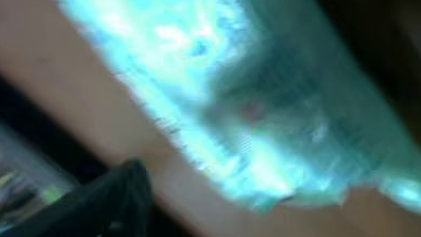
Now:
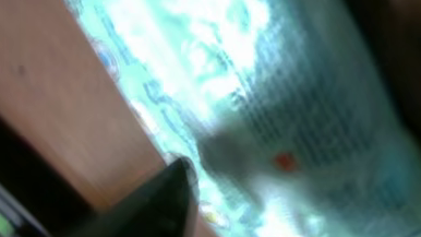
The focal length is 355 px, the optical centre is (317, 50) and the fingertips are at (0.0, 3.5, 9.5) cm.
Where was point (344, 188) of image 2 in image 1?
[300, 127]
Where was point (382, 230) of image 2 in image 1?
[345, 166]
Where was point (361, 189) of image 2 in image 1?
[316, 127]
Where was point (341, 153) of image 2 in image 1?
[295, 96]
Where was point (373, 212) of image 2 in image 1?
[335, 149]
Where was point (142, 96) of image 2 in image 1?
[130, 68]
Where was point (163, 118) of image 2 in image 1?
[152, 86]
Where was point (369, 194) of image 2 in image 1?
[328, 133]
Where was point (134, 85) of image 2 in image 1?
[123, 59]
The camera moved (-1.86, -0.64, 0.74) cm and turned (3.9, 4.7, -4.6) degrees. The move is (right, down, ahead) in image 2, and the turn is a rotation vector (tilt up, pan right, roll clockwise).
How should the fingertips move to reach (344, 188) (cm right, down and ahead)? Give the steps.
Same point in image 1: (300, 127)
Lens distortion: small
Without the rotation = (300, 127) rotated by (-3.9, -4.7, 4.6) degrees = (263, 151)
Shift in x = 263 - 344 = -81 px
Pixels from centre = 263 - 317 = -54 px
Depth = (focal length * move right - pixels from centre * move ahead) / shift = (355 * (-1.86) - (-54) * 0.74) / (-81) = (-660.3 - (-39.96)) / (-81) = -620.34 / (-81) = 7.7 cm
Right of the camera = (x - centre x) * depth / focal length = (344 - 317) * 7.7 / 355 = 0.6 cm
Down from the camera = (y - centre y) * depth / focal length = (188 - 50) * 7.7 / 355 = 3.0 cm
From the fingertips = (right, down, depth) - fingertips = (0.6, 3.0, 7.7) - (0.0, 3.5, 9.5) = (0.6, -0.5, -1.8) cm
If I closed now, would that point be between the fingertips? maybe
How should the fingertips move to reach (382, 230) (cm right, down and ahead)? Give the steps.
Same point in image 1: (345, 166)
Lens distortion: small
Without the rotation = (345, 166) rotated by (-3.9, -4.7, 4.6) degrees = (306, 194)
Shift in x = 306 - 382 = -76 px
Pixels from centre = 306 - 317 = -11 px
Depth = (focal length * move right - pixels from centre * move ahead) / shift = (355 * (-1.86) - (-11) * 0.74) / (-76) = (-660.3 - (-8.14)) / (-76) = -652.16 / (-76) = 8.6 cm
Right of the camera = (x - centre x) * depth / focal length = (382 - 317) * 8.6 / 355 = 1.6 cm
Down from the camera = (y - centre y) * depth / focal length = (230 - 50) * 8.6 / 355 = 4.4 cm
From the fingertips = (right, down, depth) - fingertips = (1.6, 4.4, 8.6) - (0.0, 3.5, 9.5) = (1.6, 0.9, -0.9) cm
If I closed now, would that point be between the fingertips? yes
